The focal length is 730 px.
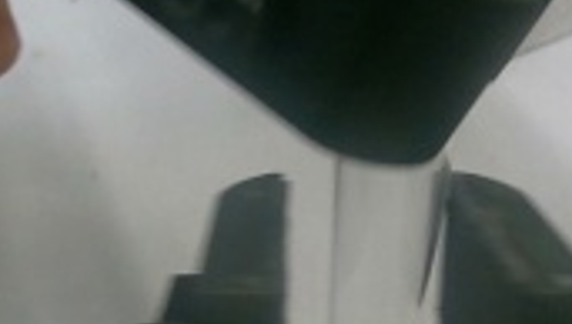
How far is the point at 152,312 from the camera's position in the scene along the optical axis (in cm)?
20.2

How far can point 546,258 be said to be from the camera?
82mm

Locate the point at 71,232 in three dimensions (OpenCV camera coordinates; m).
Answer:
(-0.066, 0.022, 0.227)

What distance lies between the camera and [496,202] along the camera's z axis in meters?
0.097

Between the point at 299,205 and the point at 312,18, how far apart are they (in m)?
0.162

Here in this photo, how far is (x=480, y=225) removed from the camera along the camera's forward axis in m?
0.090

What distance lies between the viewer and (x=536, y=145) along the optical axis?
235 millimetres

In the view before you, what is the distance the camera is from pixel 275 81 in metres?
0.072

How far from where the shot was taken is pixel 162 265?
214mm

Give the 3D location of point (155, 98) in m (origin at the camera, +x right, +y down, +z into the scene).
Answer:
(-0.047, -0.022, 0.269)

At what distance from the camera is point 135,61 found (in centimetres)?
28.6

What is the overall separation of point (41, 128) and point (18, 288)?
0.071 meters

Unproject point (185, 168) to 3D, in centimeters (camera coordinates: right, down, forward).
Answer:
(-3.3, 0.3, 24.2)

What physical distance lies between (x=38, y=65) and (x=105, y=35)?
0.029 meters

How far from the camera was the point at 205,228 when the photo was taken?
0.222 meters

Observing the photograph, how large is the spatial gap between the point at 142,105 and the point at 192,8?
0.199 meters

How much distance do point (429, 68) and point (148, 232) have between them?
0.169m

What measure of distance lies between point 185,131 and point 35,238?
2.43 inches
